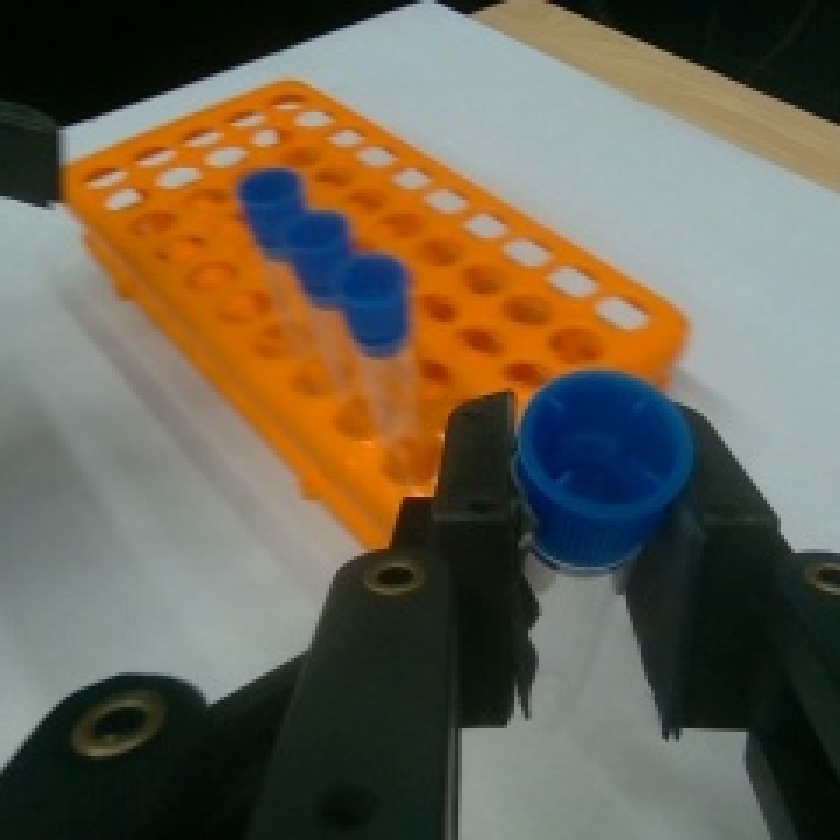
To decrease the gap between the blue cap located at (603, 432) and the blue-capped test tube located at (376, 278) by moving only the blue cap located at (603, 432), do I sweep it right or left in the image?
left
Splitting the picture with one vertical line so the blue-capped test tube and the blue cap located at (603, 432) land on different sides, which side gets the blue-capped test tube: right or left?
left
Pulled directly away from the camera, would the blue-capped test tube lead the way ahead of the blue cap located at (603, 432)?
yes
Applying a synthetic depth-of-field filter focused right near the lens, which would lose less detail, the blue cap located at (603, 432) or the blue-capped test tube?
the blue cap
